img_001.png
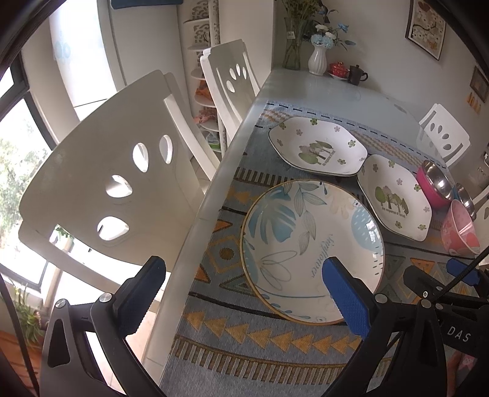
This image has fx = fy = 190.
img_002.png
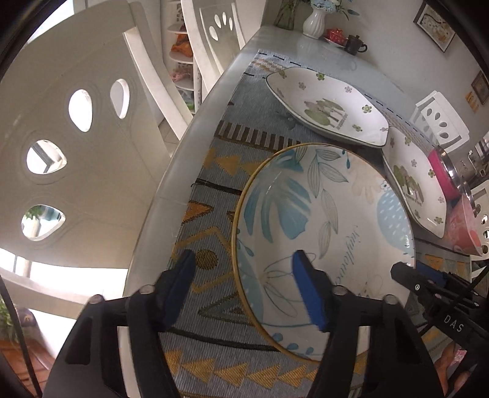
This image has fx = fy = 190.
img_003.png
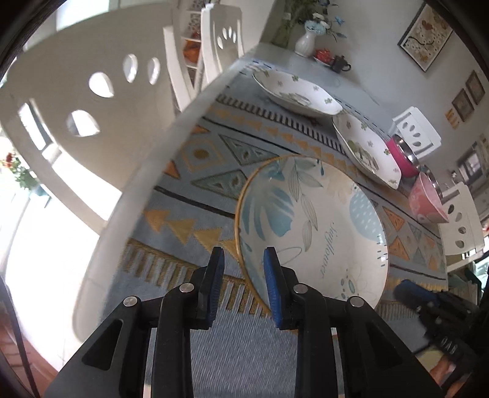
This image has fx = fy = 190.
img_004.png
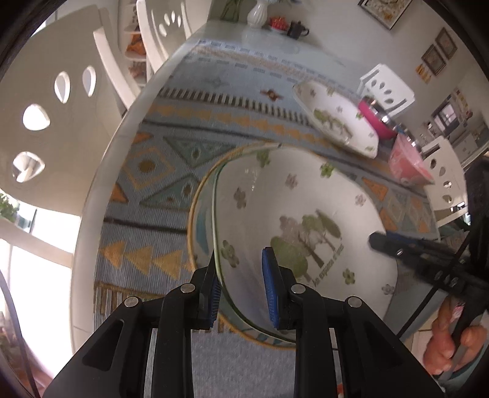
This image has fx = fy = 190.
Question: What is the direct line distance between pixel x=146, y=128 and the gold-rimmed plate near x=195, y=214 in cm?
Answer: approx 14.7 cm

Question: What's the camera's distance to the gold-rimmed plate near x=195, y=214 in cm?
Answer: It's roughly 12.4 cm from the lens.

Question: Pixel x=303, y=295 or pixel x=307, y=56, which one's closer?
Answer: Going with pixel x=303, y=295.

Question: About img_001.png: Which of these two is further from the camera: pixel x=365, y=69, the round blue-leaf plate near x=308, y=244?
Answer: Pixel x=365, y=69 is more distant.

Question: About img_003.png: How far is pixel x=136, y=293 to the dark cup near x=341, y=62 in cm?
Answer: ~117.6 cm

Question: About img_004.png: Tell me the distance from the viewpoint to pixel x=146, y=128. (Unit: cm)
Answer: Around 19.3 cm.

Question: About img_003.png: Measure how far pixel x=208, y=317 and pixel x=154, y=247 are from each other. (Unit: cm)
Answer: About 10.8 cm, straight-line.

